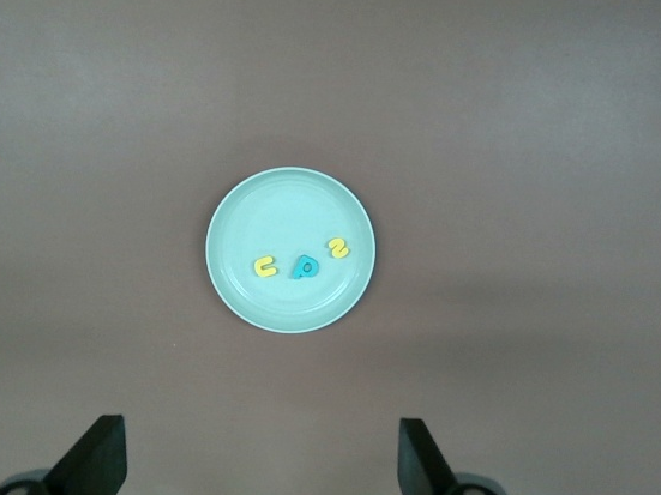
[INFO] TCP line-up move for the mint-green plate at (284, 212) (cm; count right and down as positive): (+0.0, -7.0)
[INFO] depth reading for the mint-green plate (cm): 55.4
